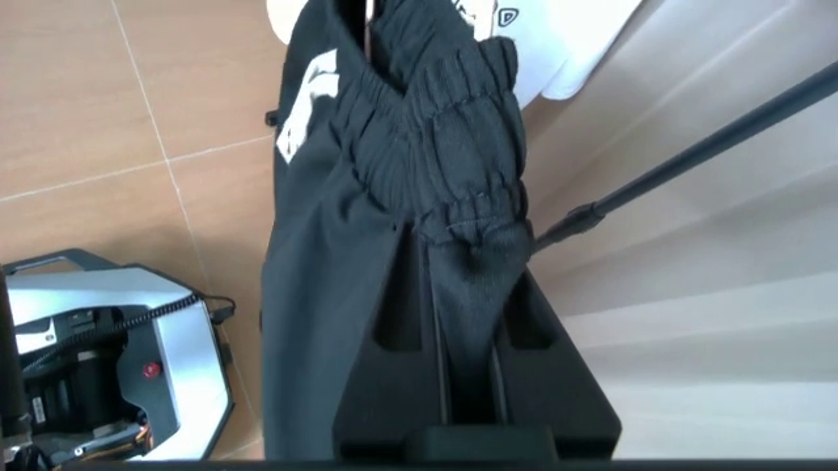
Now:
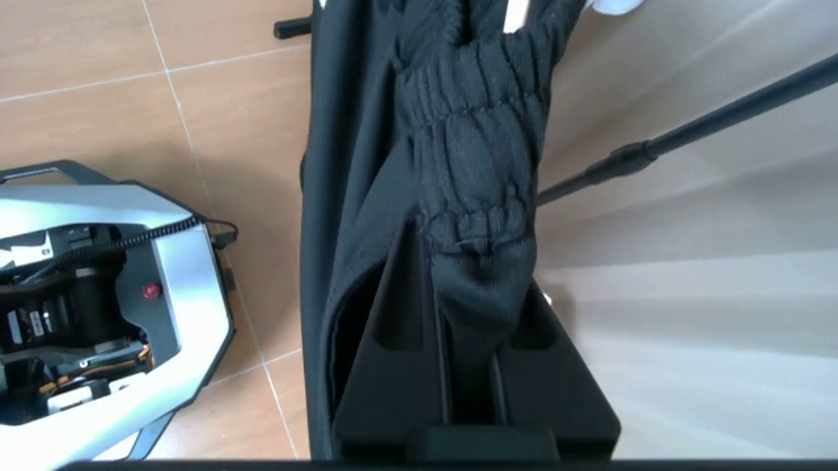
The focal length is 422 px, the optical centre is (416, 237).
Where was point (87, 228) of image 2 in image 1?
[90, 312]
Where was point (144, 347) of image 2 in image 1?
[141, 429]
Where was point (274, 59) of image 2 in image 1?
[266, 144]
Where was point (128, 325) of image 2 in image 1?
[128, 405]
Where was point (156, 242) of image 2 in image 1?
[157, 321]
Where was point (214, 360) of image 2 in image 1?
[213, 435]
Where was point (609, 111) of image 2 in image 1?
[572, 173]
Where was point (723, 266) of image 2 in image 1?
[693, 306]
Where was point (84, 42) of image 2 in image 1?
[91, 140]
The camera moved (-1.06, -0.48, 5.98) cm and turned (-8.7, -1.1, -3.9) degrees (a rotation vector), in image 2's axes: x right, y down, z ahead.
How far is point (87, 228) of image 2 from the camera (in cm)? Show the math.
Match in image 1: (90, 312)
Lens distortion: small
With the camera's turn undone = (90, 312) rotated by (8.7, 1.1, 3.9) degrees = (104, 225)
Parallax in x = 104 - 87 = 17 px
Pixels from centre = 104 - 416 = -312 px
Depth = (focal length * move right - pixels from centre * move ahead) / parallax = (422 * (-1.06) - (-312) * 5.98) / 17 = (-447.32 - (-1865.76)) / 17 = 1418.44 / 17 = 83.4 cm
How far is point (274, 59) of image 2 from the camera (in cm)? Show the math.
Match in image 1: (266, 144)
Lens distortion: small
With the camera's turn undone = (266, 144) rotated by (8.7, 1.1, 3.9) degrees = (277, 64)
Parallax in y = 64 - 59 = 5 px, too small to triangulate
Estimated depth: about 124.2 cm
